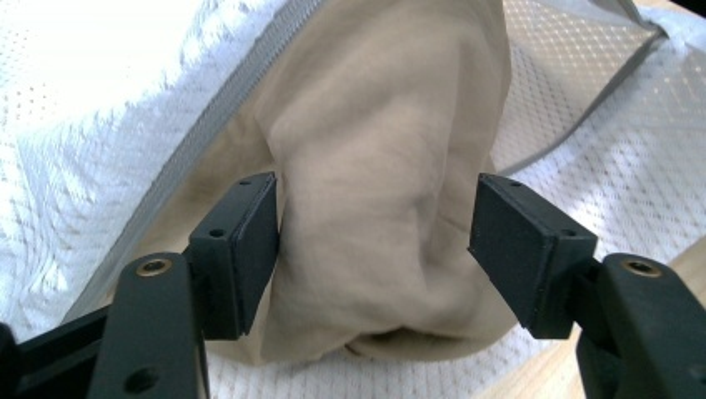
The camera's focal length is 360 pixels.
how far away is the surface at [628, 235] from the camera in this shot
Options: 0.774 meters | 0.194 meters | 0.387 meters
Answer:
0.194 meters
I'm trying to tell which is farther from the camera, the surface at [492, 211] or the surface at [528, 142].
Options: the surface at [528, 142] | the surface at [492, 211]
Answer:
the surface at [528, 142]
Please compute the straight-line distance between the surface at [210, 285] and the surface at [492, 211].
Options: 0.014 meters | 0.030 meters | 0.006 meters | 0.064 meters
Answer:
0.064 meters
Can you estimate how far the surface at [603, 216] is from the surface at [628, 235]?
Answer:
0.015 meters
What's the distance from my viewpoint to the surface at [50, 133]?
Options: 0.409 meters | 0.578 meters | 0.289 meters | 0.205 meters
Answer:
0.205 meters
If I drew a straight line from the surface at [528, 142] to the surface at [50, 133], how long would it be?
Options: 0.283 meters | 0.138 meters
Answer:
0.283 meters
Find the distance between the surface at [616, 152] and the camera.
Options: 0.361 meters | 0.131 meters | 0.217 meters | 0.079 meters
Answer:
0.217 meters
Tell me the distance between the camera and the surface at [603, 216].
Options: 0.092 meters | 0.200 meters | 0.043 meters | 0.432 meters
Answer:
0.200 meters
